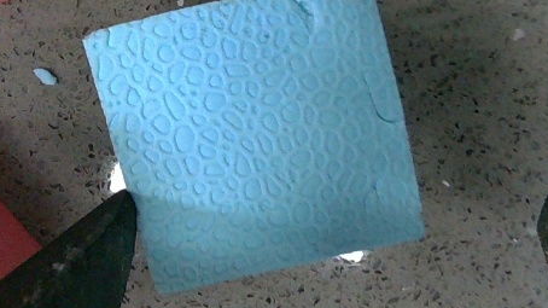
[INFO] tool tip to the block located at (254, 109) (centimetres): 2.8
